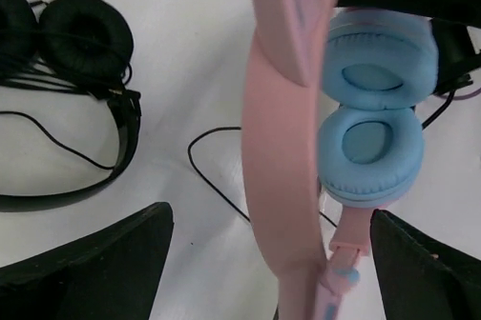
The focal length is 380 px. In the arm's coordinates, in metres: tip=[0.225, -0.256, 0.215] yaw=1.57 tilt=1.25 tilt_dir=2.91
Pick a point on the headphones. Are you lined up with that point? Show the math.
Headphones: pixel (79, 36)
Spot straight below the gripper: (269, 214)
Offset right in the image ≈ -0.073 m
Offset up in the image ≈ 0.150 m
Image right, in the arm's axes = (cos(yaw), sin(yaw)) = (cos(1.57), sin(1.57)) = (0.001, 1.000)
Image up, in the arm's axes = (-sin(yaw), cos(yaw)) = (-1.000, 0.001)
Move = offset right · image right + offset up · image up = -0.073 · (0.001, 1.000) + 0.150 · (-1.000, 0.001) = (-0.150, -0.073) m
Goal = tip + move = (0.225, -0.256) + (-0.150, -0.073) = (0.075, -0.329) m
Distance to move = √((-0.150)² + (-0.073)²) = 0.167 m
Lined up (within 0.02 m)? 0.167 ≥ 0.02, so no
